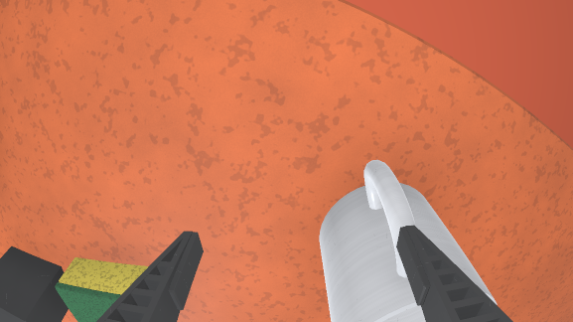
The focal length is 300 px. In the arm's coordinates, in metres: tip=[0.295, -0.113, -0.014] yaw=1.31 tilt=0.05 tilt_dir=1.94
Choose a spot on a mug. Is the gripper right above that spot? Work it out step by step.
Mug: pixel (377, 279)
Going straight down, the gripper lands at: (294, 151)
Gap right in the picture ≈ 0.034 m
Gap up in the picture ≈ -0.029 m
Picture right, in the arm's axes = (cos(yaw), sin(yaw)) = (cos(1.31), sin(1.31)) = (0.258, 0.966)
Picture up, in the arm's axes = (-sin(yaw), cos(yaw)) = (-0.966, 0.258)
Move = gap right × picture right + gap up × picture up = 0.034 × (0.258, 0.966) + (-0.029) × (-0.966, 0.258) = (0.037, 0.025) m
Target = tip + move = (0.295, -0.113) + (0.037, 0.025) = (0.332, -0.088) m
Distance to move = √(0.037² + 0.025²) = 0.045 m
Lined up (within 0.02 m)? 0.045 ≥ 0.02, so no
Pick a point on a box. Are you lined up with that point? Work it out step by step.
Box: pixel (27, 296)
Going straight down, the gripper lands at: (294, 151)
Gap right in the picture ≈ -0.241 m
Gap up in the picture ≈ -0.101 m
Picture right, in the arm's axes = (cos(yaw), sin(yaw)) = (cos(1.31), sin(1.31)) = (0.258, 0.966)
Picture up, in the arm's axes = (-sin(yaw), cos(yaw)) = (-0.966, 0.258)
Move = gap right × picture right + gap up × picture up = -0.241 × (0.258, 0.966) + (-0.101) × (-0.966, 0.258) = (0.035, -0.259) m
Target = tip + move = (0.295, -0.113) + (0.035, -0.259) = (0.330, -0.372) m
Distance to move = √(0.035² + (-0.259)²) = 0.261 m
Lined up (within 0.02 m)? 0.261 ≥ 0.02, so no
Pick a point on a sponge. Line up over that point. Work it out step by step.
Sponge: pixel (94, 287)
Going straight down, the gripper lands at: (294, 151)
Gap right in the picture ≈ -0.157 m
Gap up in the picture ≈ -0.089 m
Picture right, in the arm's axes = (cos(yaw), sin(yaw)) = (cos(1.31), sin(1.31)) = (0.258, 0.966)
Picture up, in the arm's axes = (-sin(yaw), cos(yaw)) = (-0.966, 0.258)
Move = gap right × picture right + gap up × picture up = -0.157 × (0.258, 0.966) + (-0.089) × (-0.966, 0.258) = (0.045, -0.175) m
Target = tip + move = (0.295, -0.113) + (0.045, -0.175) = (0.340, -0.288) m
Distance to move = √(0.045² + (-0.175)²) = 0.181 m
Already lined up (within 0.02 m)? 0.181 ≥ 0.02, so no
